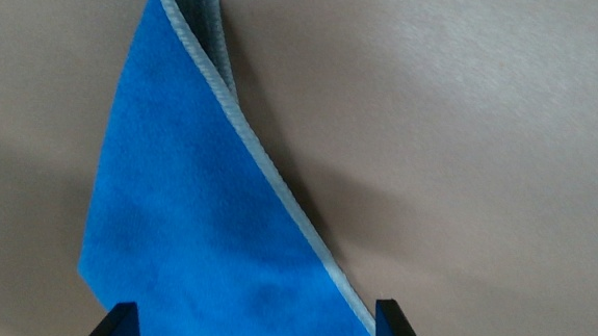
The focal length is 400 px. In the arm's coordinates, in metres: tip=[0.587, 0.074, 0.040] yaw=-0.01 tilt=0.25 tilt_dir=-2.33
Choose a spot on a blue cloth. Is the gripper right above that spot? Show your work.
Blue cloth: at (254, 319)
Spot straight below the gripper: (272, 267)
Gap right in the picture ≈ -0.010 m
Gap up in the picture ≈ -0.032 m
Picture right, in the arm's axes = (cos(yaw), sin(yaw)) = (cos(-0.01), sin(-0.01)) = (1.000, -0.010)
Picture up, in the arm's axes = (-sin(yaw), cos(yaw)) = (0.010, 1.000)
Move = gap right × picture right + gap up × picture up = -0.010 × (1.000, -0.010) + (-0.032) × (0.010, 1.000) = (-0.010, -0.032) m
Target = tip + move = (0.587, 0.074) + (-0.010, -0.032) = (0.577, 0.042) m
Distance to move = √((-0.010)² + (-0.032)²) = 0.034 m
Lined up (within 0.02 m)? 0.034 ≥ 0.02, so no
